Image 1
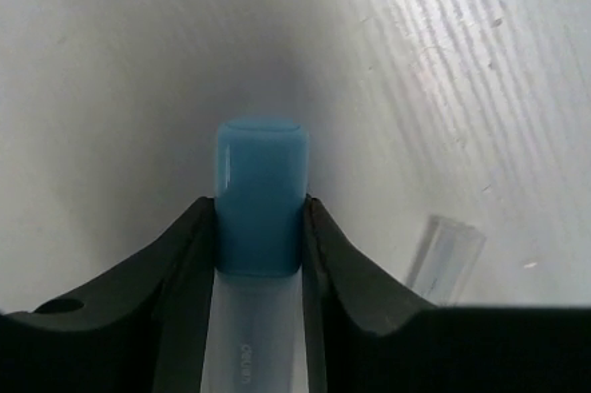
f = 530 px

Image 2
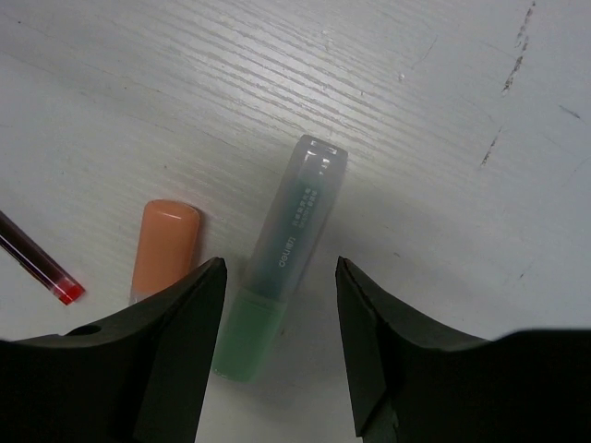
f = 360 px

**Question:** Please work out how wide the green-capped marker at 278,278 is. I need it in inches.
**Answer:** About 1.0 inches

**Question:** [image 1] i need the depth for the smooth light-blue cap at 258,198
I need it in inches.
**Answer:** About 5.2 inches

